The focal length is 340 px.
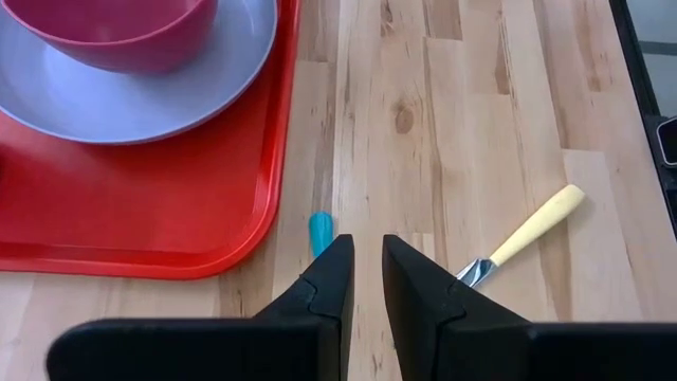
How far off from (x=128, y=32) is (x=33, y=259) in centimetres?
20.2

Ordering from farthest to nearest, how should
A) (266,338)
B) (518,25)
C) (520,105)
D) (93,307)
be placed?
1. (518,25)
2. (520,105)
3. (93,307)
4. (266,338)

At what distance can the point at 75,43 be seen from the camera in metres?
0.22

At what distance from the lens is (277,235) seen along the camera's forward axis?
0.28 metres

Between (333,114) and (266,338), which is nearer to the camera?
(266,338)

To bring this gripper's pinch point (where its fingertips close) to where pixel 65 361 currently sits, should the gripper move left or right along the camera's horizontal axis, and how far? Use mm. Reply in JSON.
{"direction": "left", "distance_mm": 39}

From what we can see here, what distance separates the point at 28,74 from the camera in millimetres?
293

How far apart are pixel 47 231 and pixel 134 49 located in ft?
0.52

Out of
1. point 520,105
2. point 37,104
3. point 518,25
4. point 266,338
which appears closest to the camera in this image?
point 266,338

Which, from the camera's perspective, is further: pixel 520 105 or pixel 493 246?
pixel 520 105

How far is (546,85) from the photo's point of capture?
35.1 cm

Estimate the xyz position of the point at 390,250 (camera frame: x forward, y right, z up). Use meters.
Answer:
(0.095, 0.014, -0.016)

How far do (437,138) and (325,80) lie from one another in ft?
0.39

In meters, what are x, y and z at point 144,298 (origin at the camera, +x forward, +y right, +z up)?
(0.258, -0.149, -0.080)

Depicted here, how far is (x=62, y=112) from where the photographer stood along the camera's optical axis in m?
0.29

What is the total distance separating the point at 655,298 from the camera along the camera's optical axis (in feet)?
0.95

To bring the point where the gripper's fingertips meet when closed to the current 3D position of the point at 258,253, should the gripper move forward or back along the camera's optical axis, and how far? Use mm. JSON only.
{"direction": "forward", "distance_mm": 166}

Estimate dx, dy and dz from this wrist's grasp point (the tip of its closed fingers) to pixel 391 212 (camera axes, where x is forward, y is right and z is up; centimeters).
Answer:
(18.6, 3.4, 0.3)

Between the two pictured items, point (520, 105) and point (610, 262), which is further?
point (520, 105)

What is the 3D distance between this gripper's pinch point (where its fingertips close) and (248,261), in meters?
0.19

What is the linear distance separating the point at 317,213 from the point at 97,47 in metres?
0.19

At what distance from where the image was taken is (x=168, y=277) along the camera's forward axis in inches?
9.64

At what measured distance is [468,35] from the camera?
363 mm

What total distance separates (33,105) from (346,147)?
266 mm

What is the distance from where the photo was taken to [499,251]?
0.29m

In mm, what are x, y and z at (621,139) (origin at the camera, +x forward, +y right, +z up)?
(338, 280, 54)

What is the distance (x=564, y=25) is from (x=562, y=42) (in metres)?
0.03
